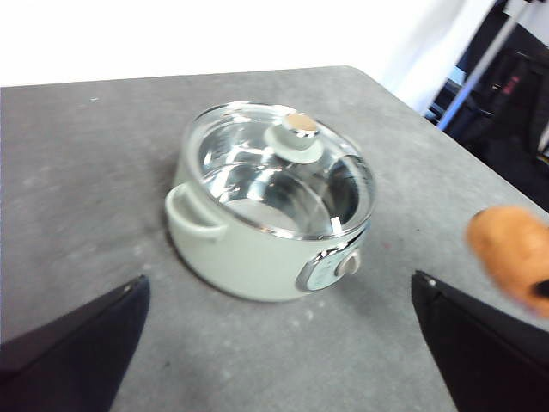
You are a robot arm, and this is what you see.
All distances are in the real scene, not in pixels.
[INFO] point x=266, y=354 to point x=76, y=307 dist: 21 cm
[INFO] point x=16, y=140 to point x=254, y=134 dist: 34 cm
[INFO] point x=242, y=46 to point x=124, y=226 dist: 53 cm
